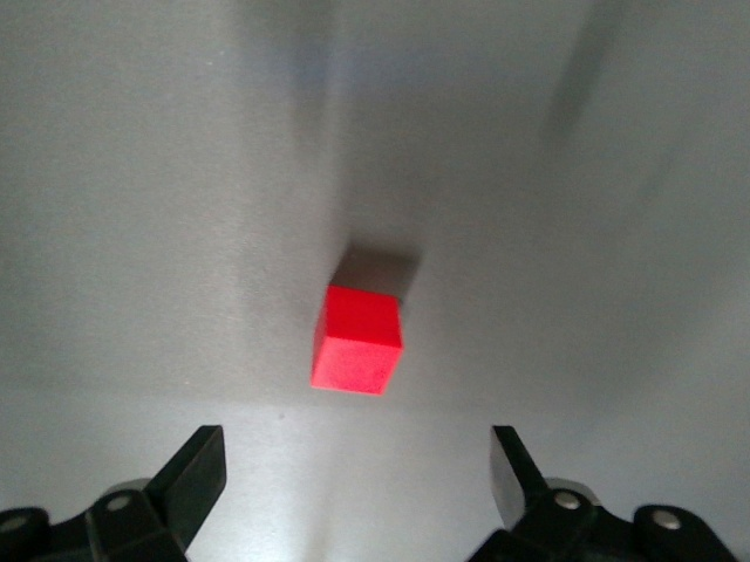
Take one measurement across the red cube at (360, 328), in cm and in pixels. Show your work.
Actual size ≈ 4.8 cm
Edges: (351, 391), (366, 291)
Size in pixels = √((366 - 351)² + (391 - 291)²) = 101 px
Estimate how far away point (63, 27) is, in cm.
14.3
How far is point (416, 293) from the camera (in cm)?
22.5
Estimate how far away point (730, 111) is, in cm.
17.4
